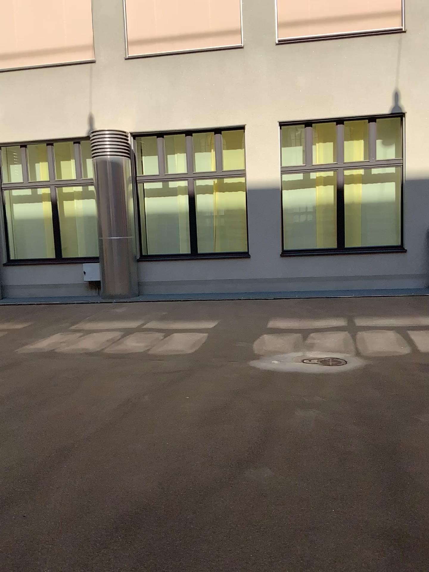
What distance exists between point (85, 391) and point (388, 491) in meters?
2.94

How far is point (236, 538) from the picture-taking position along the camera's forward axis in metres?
2.19

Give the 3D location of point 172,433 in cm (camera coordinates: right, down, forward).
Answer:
(-31, 108, 345)

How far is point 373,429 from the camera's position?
3.40 meters

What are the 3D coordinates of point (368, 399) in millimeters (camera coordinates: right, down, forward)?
(1290, 974, 4012)

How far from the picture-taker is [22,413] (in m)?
4.00

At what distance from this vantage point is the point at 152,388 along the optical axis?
4.56 m

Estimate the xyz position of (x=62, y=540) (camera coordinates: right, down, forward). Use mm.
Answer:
(-715, 1199, 2229)

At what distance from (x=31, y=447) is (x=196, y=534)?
1.62 m

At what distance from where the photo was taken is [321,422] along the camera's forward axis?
3.59 metres

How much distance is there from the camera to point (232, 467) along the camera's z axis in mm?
2898

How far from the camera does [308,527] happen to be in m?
2.27

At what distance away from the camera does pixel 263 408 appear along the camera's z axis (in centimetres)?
393

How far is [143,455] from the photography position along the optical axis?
3102mm

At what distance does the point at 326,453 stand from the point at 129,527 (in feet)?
4.43
